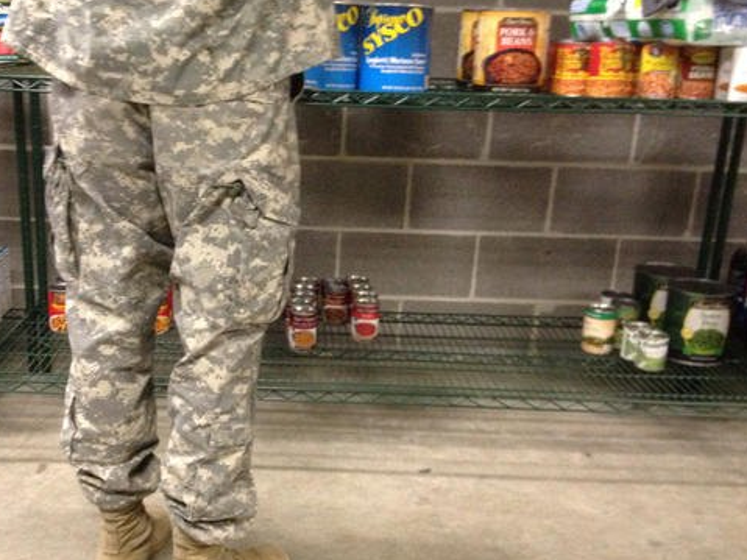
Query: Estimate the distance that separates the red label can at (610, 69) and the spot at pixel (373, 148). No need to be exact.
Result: 0.7 meters
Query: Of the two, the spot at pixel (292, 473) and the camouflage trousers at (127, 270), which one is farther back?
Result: the spot at pixel (292, 473)
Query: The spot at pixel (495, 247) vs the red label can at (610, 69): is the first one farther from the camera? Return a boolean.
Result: true
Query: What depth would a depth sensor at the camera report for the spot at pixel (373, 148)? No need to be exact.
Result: 3.3 meters
